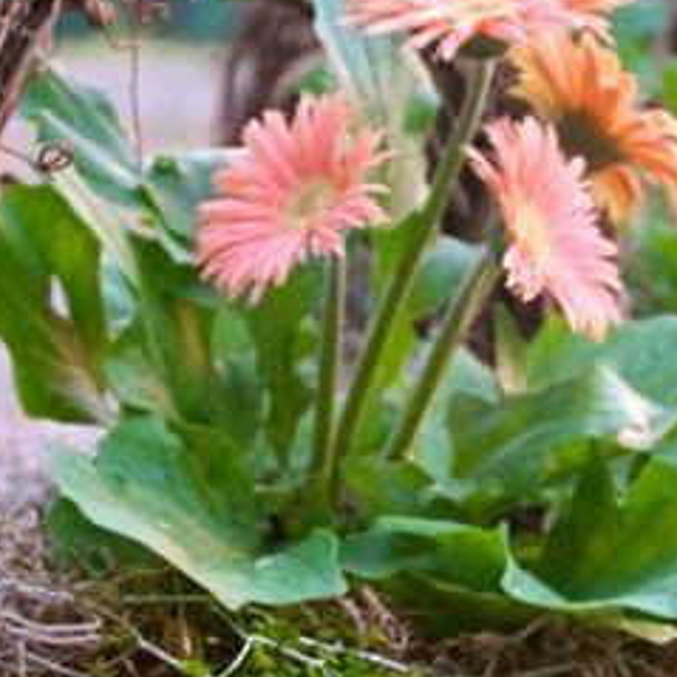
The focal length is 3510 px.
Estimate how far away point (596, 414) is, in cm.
127.0
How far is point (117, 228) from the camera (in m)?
1.33
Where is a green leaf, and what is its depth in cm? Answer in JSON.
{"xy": [194, 514], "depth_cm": 122.3}
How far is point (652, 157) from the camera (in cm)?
127.1
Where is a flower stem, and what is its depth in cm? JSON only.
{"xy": [409, 259], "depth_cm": 127.3}
